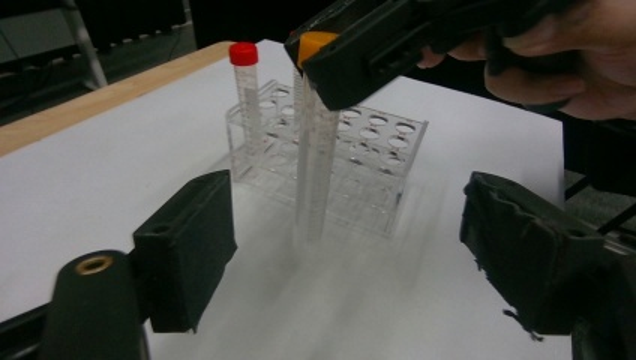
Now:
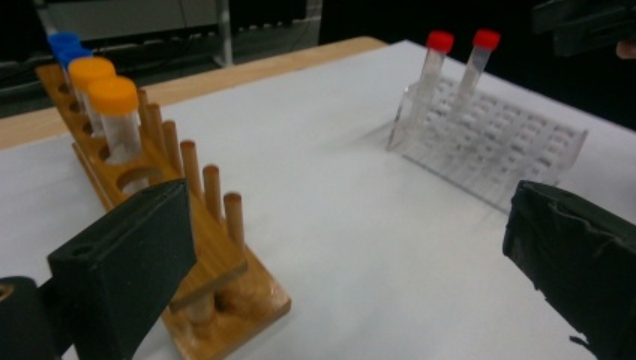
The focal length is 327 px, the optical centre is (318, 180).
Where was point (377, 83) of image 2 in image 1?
[230, 96]
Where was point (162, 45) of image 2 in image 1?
[14, 79]
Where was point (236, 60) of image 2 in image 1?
[113, 81]
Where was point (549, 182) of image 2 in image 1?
[397, 189]
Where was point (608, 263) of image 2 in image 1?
on the gripper
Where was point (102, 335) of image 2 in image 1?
on the gripper
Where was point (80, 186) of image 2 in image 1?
out of view
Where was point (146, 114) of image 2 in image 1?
out of view
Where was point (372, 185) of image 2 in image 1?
hidden
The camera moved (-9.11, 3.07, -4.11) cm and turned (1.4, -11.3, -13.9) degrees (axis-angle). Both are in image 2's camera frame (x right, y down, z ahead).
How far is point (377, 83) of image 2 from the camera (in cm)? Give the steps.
In image 1: (230, 96)
Lens distortion: small
Corrected for the turn = (230, 96) rotated by (-1.4, 11.3, 13.9) degrees = (317, 96)
Shift in x = 317 - 377 = -60 px
Pixels from centre = 317 - 318 = -1 px
Depth = (focal length * move right - pixels from centre * move ahead) / shift = (327 * (-9.11) - (-1) * (-4.11)) / (-60) = (-2978.97 - 4.11) / (-60) = -2983.08 / (-60) = 49.7 cm
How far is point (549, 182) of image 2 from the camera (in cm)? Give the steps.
In image 1: (397, 189)
Lens distortion: small
Corrected for the turn = (397, 189) rotated by (-1.4, 11.3, 13.9) degrees = (463, 226)
Shift in x = 463 - 549 = -86 px
Pixels from centre = 463 - 318 = 145 px
Depth = (focal length * move right - pixels from centre * move ahead) / shift = (327 * (-9.11) - 145 * (-4.11)) / (-86) = (-2978.97 - (-595.95)) / (-86) = -2383.02 / (-86) = 27.7 cm
